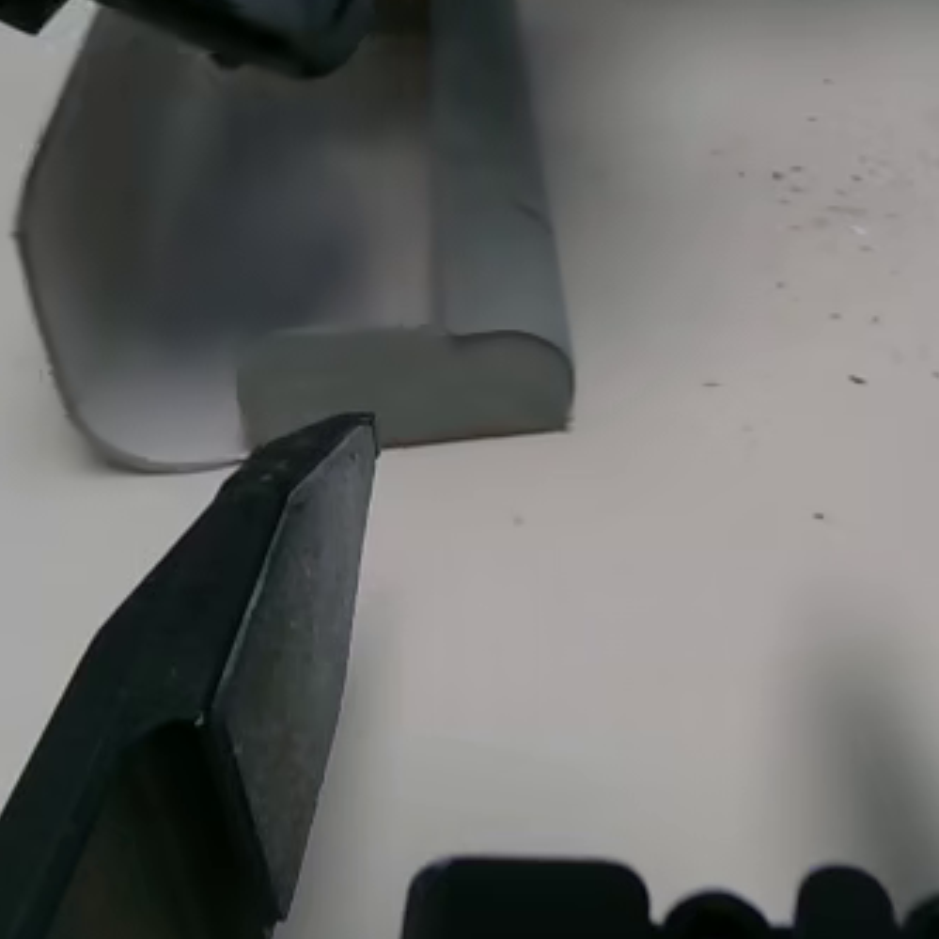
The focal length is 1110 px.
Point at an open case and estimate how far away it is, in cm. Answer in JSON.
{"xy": [289, 252], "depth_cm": 23.0}
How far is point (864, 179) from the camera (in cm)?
24.5
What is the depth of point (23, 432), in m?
0.198
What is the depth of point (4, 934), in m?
0.060
